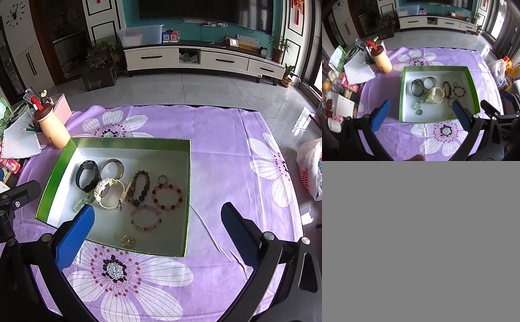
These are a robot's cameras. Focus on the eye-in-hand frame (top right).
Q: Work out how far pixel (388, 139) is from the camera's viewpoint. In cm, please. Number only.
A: 20.8
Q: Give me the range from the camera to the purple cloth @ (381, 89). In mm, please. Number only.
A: 321
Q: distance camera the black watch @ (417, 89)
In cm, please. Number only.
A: 32.1
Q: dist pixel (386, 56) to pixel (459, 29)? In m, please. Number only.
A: 1.979
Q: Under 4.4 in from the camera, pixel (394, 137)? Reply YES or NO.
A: NO.
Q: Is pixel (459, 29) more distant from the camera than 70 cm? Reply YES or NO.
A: YES.
